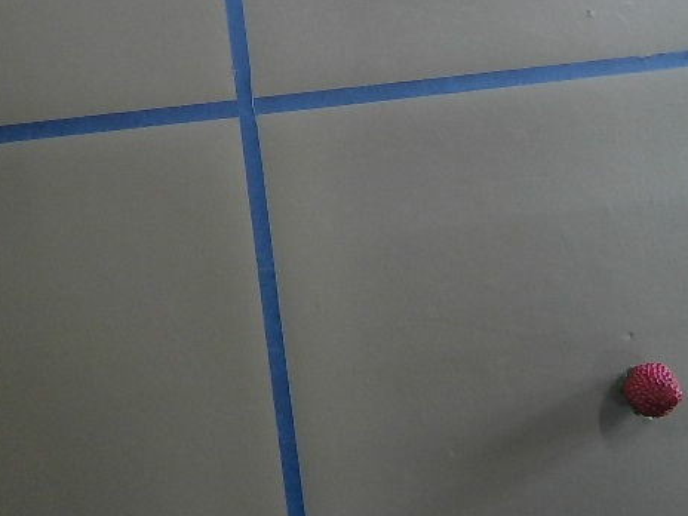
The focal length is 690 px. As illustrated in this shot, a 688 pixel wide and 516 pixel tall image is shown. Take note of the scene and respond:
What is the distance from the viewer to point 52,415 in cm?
39.5

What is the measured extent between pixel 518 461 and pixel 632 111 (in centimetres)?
21.3

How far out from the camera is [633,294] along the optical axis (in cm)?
39.2

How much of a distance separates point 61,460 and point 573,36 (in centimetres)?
37.4

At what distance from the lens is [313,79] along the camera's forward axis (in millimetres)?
390

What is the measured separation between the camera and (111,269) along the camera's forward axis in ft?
1.291

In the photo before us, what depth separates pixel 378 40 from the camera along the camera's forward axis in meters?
0.389

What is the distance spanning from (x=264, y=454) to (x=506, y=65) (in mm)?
260

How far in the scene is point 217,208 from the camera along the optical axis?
39.2cm

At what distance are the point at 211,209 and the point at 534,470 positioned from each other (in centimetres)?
23.7

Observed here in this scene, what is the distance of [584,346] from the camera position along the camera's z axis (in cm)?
39.3

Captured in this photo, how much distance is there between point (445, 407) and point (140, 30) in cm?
27.3

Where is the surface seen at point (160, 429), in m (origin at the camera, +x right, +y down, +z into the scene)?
(-0.101, 0.095, 0.395)

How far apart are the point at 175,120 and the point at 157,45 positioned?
1.71 inches

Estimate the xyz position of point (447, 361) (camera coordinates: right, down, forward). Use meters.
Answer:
(0.059, 0.059, 0.394)

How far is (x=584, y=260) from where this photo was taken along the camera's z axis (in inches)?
15.41

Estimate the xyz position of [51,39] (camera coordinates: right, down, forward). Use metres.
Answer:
(-0.162, -0.122, 0.390)

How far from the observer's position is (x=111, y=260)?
1.290ft
